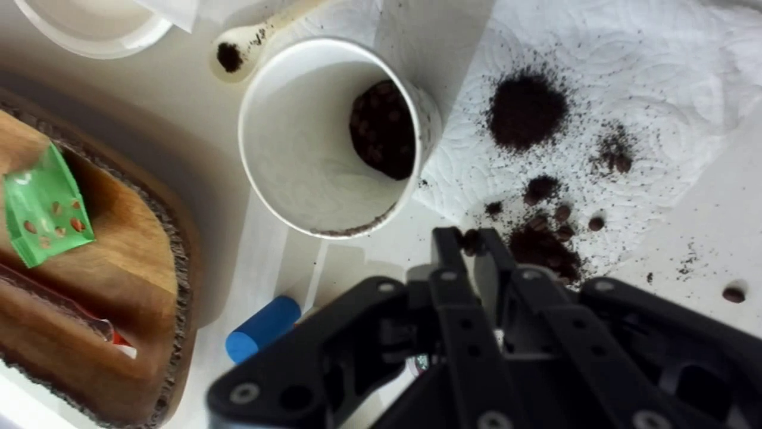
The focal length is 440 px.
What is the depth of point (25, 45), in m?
0.383
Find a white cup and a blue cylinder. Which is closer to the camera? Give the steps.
White cup: at (329, 195), depth: about 24.2 cm
Blue cylinder: at (274, 320), depth: about 33.5 cm
Comparison: 24.2 < 33.5
Answer: white cup
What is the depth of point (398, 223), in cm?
31.5
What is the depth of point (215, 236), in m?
0.373
